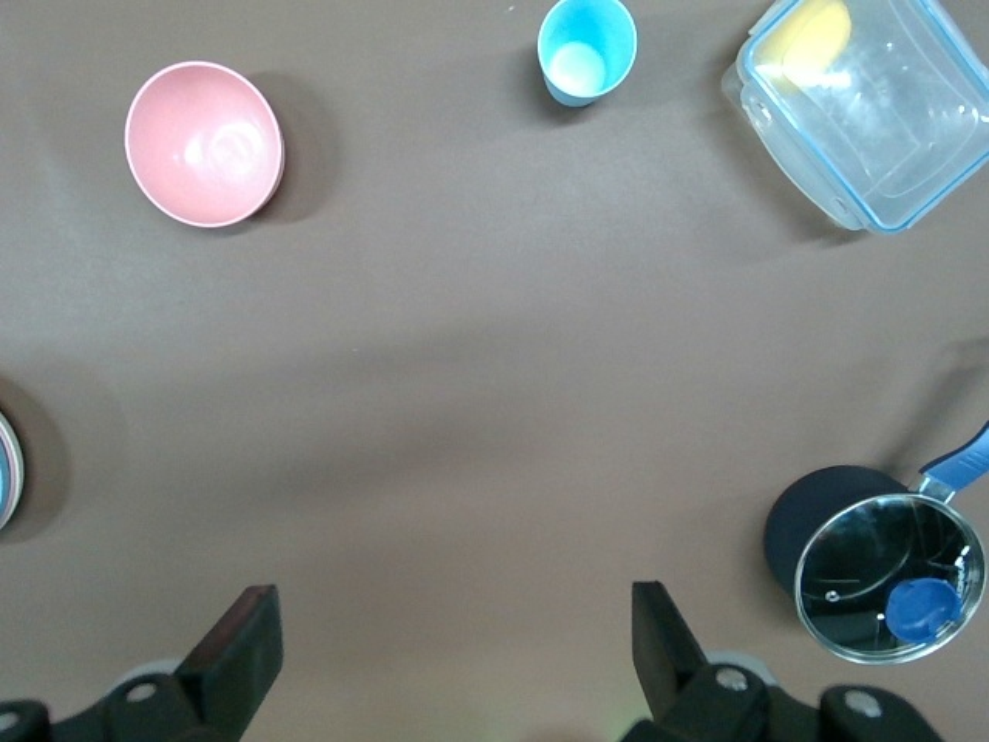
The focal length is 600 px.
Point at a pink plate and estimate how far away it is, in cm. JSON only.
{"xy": [204, 146], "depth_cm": 54.7}
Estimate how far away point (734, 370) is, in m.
0.59
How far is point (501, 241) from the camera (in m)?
0.57
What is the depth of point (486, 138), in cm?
55.4
